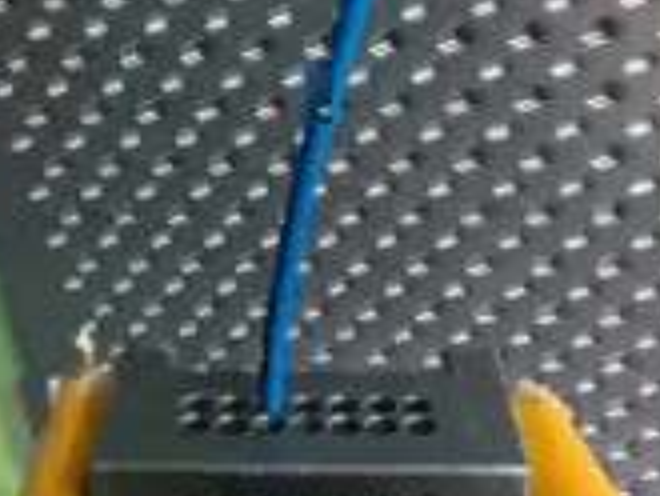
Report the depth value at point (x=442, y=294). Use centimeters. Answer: 40.3 centimeters.
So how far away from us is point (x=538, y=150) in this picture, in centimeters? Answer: 36.8 centimeters.
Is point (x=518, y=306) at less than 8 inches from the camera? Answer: No.
